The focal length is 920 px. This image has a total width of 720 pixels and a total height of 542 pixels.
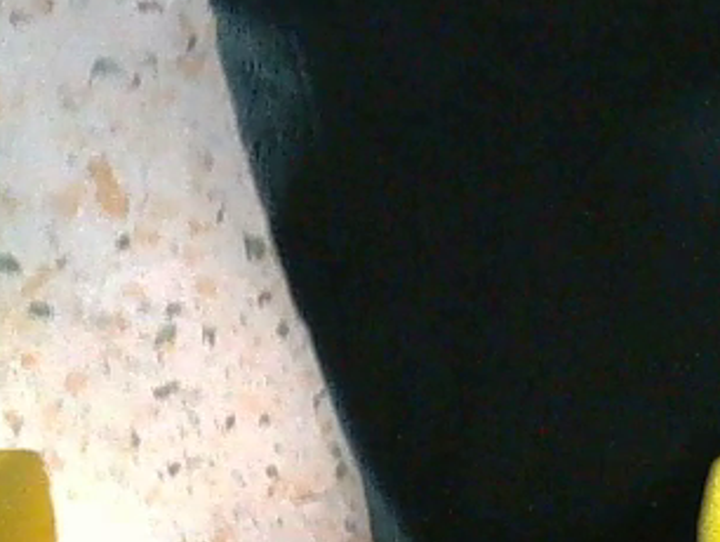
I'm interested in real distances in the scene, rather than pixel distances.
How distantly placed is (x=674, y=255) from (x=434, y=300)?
32 mm

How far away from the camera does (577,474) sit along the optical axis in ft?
0.410

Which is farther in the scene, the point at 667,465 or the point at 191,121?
the point at 667,465

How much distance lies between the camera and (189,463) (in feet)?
0.414

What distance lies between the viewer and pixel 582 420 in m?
0.122

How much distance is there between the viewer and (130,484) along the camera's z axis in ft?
0.409

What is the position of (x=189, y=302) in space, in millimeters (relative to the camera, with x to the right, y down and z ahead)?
(-21, 4, 116)

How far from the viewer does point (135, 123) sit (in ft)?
0.340

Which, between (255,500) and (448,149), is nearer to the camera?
(448,149)

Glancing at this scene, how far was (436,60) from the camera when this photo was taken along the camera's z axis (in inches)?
3.87

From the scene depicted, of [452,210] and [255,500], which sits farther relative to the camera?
[255,500]

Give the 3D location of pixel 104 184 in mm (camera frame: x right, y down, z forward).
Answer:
(-30, -10, 106)

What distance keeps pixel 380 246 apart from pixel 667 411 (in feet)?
0.160

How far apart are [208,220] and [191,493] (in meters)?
0.040

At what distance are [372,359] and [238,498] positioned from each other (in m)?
0.033

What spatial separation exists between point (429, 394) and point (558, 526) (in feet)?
0.091

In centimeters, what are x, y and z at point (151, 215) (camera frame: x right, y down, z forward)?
(-2.5, -0.7, 10.9)

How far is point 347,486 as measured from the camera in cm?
13.7

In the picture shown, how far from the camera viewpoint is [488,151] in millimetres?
104

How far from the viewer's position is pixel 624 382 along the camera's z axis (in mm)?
122
